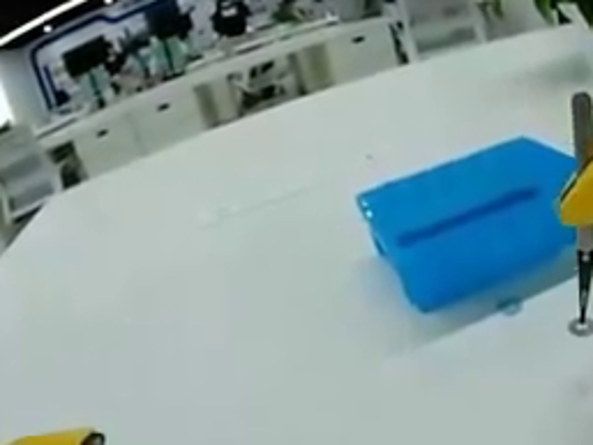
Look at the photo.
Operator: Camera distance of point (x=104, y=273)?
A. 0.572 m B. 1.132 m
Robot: A
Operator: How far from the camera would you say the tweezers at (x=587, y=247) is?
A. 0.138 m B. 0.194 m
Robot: B
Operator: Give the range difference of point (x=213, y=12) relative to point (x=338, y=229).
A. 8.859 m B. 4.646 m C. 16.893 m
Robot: B
